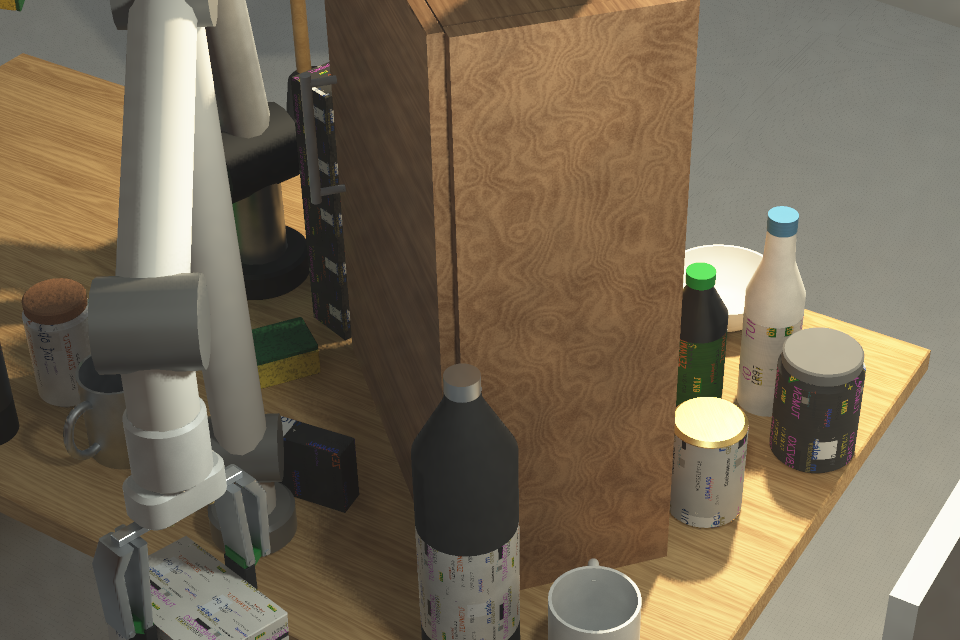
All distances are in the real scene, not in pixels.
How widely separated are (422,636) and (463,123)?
1.602ft

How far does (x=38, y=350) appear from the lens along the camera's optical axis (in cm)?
180.8

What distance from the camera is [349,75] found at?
1617 mm

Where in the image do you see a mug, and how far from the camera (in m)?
(594, 605), 1.541 m

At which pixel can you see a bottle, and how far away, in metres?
[466, 516], 1.416 metres

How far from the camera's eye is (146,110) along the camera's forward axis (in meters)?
1.19

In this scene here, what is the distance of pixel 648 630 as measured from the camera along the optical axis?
158.2 centimetres

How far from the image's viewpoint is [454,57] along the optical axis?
1279 millimetres

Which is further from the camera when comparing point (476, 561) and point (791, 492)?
point (791, 492)

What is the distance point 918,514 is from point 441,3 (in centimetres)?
187.5

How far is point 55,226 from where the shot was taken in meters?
2.13

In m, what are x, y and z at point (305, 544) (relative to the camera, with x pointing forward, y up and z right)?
(1.681, -0.215, -0.167)

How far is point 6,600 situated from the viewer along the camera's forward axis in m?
2.81

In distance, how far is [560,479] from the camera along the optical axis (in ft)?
5.11

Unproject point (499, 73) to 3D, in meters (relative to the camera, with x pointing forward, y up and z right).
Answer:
(1.298, 0.183, 0.014)

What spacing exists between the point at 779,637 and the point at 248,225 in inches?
47.35

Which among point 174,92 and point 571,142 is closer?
point 174,92

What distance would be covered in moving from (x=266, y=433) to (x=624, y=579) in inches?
14.05

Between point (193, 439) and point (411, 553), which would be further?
point (411, 553)
